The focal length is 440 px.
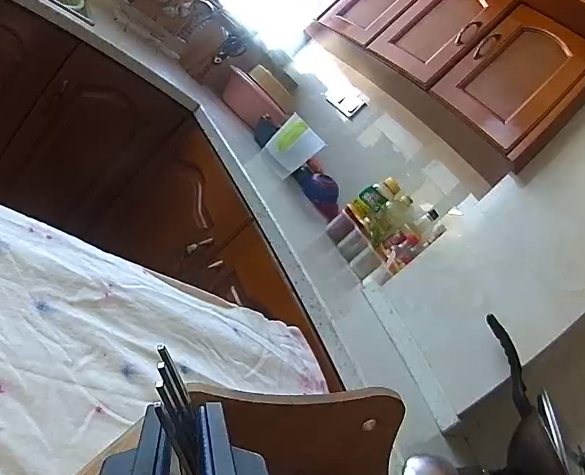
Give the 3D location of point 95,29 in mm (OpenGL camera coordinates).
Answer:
(-445, 531, -938)

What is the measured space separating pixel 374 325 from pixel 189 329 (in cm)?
52.9

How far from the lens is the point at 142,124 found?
1.106 metres

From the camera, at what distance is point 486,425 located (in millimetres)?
813

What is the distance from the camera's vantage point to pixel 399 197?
1271 millimetres

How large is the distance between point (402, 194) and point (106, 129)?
0.843 meters

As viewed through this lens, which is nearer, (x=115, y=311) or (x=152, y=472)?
(x=152, y=472)

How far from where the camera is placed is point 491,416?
31.55 inches

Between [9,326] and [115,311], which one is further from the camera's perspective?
[115,311]

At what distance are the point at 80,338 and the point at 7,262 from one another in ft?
0.267

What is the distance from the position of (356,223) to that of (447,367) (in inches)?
17.09

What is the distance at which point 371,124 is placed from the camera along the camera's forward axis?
1.529 meters

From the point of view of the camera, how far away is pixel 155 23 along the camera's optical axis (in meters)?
1.284

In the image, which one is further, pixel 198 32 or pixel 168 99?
pixel 198 32

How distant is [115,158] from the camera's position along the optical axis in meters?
1.134

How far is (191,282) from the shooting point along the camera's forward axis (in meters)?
0.877

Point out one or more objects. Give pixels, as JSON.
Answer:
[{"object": "fork", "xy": [176, 401]}]

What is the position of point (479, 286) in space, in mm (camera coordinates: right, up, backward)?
(394, -86, -867)
